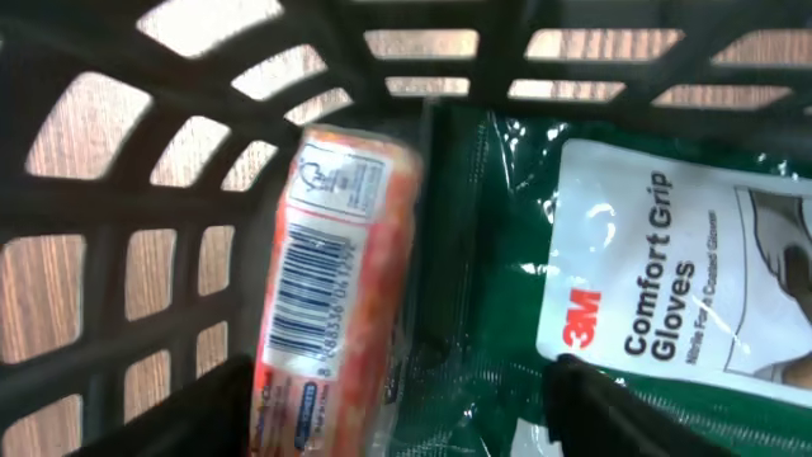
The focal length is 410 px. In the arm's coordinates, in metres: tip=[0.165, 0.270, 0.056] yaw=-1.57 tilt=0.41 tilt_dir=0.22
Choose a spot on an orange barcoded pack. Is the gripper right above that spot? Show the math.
Orange barcoded pack: pixel (333, 279)
Going straight down, the gripper lands at: (418, 313)
Gap right in the image ≈ -0.011 m
Gap up in the image ≈ 0.026 m
Image right, in the arm's axes = (cos(yaw), sin(yaw)) = (cos(-1.57), sin(-1.57)) = (0.001, -1.000)
Image up, in the arm's axes = (-sin(yaw), cos(yaw)) = (1.000, 0.001)
Move = gap right × image right + gap up × image up = -0.011 × (0.001, -1.000) + 0.026 × (1.000, 0.001) = (0.026, 0.011) m
Goal = tip + move = (0.165, 0.270) + (0.026, 0.011) = (0.191, 0.281) m
Length of the move = √(0.026² + 0.011²) = 0.028 m
Lined up (within 0.02 m)? 0.028 ≥ 0.02, so no
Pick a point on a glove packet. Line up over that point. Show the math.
Glove packet: pixel (660, 255)
Going straight down, the gripper lands at: (418, 313)
Gap right in the image ≈ 0.080 m
Gap up in the image ≈ 0.024 m
Image right, in the arm's axes = (cos(yaw), sin(yaw)) = (cos(-1.57), sin(-1.57)) = (0.001, -1.000)
Image up, in the arm's axes = (-sin(yaw), cos(yaw)) = (1.000, 0.001)
Move = gap right × image right + gap up × image up = 0.080 × (0.001, -1.000) + 0.024 × (1.000, 0.001) = (0.024, -0.080) m
Goal = tip + move = (0.165, 0.270) + (0.024, -0.080) = (0.189, 0.190) m
Length of the move = √(0.024² + (-0.080)²) = 0.084 m
Lined up already (within 0.02 m)? 0.084 ≥ 0.02, so no
